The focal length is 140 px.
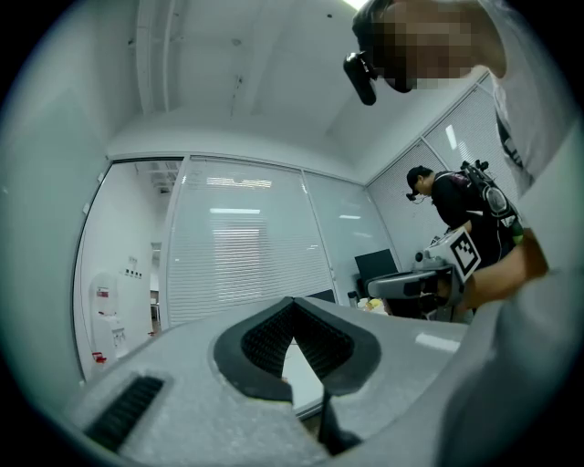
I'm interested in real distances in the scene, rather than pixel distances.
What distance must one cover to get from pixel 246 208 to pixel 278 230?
332 mm

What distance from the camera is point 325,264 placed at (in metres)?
1.209

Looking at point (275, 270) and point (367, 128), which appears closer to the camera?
point (275, 270)

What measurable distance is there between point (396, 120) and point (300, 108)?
5.280ft

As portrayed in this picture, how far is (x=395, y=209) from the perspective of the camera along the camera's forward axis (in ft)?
5.683

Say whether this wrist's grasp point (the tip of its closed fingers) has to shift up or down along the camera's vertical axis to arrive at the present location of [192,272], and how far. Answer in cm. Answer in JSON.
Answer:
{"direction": "down", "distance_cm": 21.9}

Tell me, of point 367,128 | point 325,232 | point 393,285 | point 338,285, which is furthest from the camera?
point 367,128

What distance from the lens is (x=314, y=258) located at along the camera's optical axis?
118.9 centimetres

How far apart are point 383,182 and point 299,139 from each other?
4.931 ft

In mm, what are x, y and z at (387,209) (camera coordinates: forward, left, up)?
(1853, -1452, 331)

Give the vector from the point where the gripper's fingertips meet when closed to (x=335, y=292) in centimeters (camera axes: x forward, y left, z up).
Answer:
(100.0, -36.5, -48.1)

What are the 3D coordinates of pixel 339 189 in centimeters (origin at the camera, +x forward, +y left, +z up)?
(181.2, -66.0, 58.0)

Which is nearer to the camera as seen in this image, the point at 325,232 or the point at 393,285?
the point at 393,285

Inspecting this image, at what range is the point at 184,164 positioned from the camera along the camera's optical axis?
1.018 m

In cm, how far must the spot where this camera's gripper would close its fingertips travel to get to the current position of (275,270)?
94.2

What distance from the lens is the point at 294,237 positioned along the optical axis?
119.9cm

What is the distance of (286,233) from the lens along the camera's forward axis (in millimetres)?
1187

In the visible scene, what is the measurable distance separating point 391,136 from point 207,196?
2.553 m

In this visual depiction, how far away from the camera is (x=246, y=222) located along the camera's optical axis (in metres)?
1.083

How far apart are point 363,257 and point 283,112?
2.601 m

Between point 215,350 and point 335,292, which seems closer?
point 215,350

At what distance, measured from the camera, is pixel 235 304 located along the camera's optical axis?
0.805 meters

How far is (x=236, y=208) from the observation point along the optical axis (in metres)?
1.095

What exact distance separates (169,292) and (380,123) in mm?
3234

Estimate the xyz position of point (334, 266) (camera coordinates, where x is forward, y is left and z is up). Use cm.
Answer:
(123.1, -39.2, -33.5)

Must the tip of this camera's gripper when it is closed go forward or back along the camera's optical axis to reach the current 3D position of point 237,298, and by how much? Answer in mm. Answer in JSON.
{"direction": "forward", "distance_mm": 714}

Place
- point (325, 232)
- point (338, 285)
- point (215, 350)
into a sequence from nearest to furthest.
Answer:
point (215, 350)
point (338, 285)
point (325, 232)
